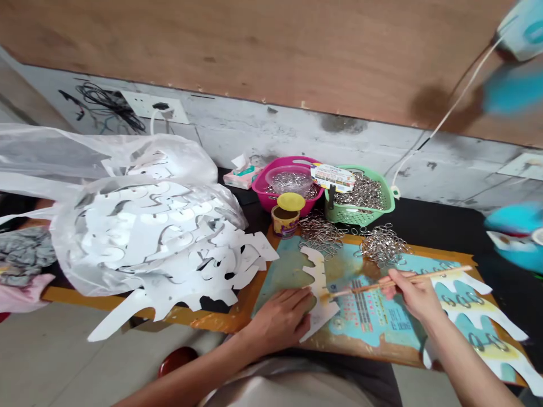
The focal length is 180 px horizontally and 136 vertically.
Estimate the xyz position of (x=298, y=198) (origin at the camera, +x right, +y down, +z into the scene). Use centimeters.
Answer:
(6.7, -1.6, 42.1)

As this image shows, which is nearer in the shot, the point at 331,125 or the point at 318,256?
the point at 318,256

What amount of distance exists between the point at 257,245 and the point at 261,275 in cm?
8.9

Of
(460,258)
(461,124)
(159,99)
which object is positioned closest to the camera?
(461,124)

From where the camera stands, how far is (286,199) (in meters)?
0.419

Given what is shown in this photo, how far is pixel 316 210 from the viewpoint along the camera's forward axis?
55.5cm

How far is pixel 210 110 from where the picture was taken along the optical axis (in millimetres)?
580

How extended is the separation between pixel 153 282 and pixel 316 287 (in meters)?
0.314

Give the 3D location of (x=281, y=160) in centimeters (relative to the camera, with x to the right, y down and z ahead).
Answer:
(3.8, -19.5, 61.5)

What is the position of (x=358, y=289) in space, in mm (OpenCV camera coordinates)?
(163, 216, 302)

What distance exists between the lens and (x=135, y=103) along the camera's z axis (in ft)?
2.079

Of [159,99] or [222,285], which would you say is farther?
[159,99]

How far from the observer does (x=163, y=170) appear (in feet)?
1.722

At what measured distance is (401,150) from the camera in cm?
46.8

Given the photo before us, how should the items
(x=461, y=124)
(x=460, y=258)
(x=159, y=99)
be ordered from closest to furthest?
(x=461, y=124)
(x=460, y=258)
(x=159, y=99)

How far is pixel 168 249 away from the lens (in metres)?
0.364

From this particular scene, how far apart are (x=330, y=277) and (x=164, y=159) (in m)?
0.591

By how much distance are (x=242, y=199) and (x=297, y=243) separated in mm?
283

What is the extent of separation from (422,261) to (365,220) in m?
0.210

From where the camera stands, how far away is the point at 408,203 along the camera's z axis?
1051mm

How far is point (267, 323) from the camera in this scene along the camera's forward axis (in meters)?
0.297

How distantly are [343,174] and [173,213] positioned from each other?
46.9 cm

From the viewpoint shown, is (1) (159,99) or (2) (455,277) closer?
(2) (455,277)
